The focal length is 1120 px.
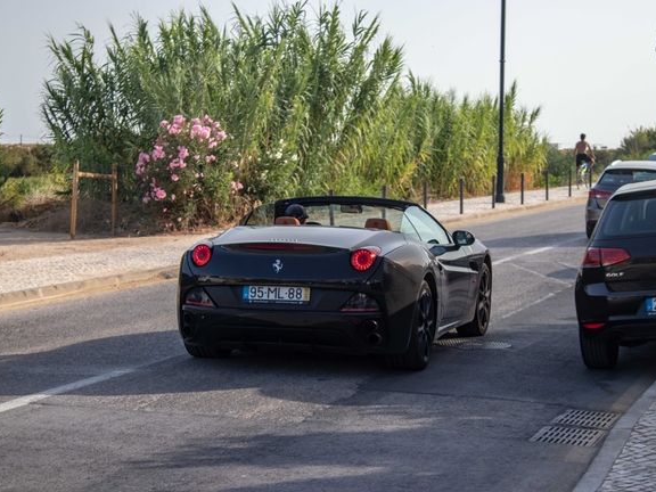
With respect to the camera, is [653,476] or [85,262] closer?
[653,476]

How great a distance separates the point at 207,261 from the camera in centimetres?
826

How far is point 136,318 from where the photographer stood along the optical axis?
1151 cm

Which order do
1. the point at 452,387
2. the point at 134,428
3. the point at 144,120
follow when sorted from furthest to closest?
the point at 144,120
the point at 452,387
the point at 134,428

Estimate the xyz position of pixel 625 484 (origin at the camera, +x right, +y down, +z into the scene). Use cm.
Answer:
(138, 111, 522)

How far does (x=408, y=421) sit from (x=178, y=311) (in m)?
2.41

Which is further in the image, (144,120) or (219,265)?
(144,120)

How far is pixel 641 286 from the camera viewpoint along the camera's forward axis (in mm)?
8363

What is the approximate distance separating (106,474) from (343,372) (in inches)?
122

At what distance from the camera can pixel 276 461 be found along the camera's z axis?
5.79 m

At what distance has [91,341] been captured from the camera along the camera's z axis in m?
9.92

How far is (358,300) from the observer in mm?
7904

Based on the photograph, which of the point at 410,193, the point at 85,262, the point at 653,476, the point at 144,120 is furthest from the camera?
the point at 410,193

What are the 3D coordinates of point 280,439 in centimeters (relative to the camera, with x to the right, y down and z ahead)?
(-26, 108, 629)

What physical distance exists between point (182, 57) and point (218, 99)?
1349mm

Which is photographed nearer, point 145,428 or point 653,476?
point 653,476

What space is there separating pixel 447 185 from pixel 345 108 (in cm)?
1046

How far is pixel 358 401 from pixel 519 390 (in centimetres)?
127

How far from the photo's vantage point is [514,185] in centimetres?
4231

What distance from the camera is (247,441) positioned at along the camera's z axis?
6231mm

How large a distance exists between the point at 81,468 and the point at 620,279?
450 centimetres

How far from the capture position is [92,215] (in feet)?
74.6

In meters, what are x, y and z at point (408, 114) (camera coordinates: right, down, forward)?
(2.25, -3.69, 31.58)
